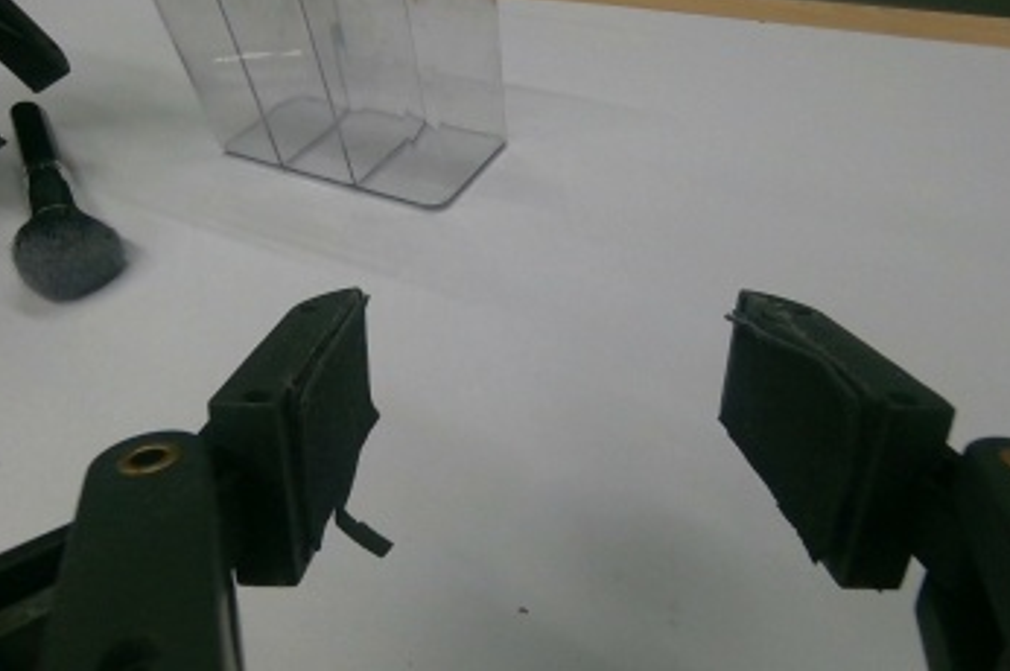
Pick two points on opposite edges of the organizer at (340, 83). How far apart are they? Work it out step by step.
True size ≈ 13.1 cm
Opposite edges: (197, 90), (500, 90)
Apparent size = 500 - 197 = 303 px
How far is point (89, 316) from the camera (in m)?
0.228
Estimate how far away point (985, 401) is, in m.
0.180
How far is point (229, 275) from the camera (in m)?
0.237
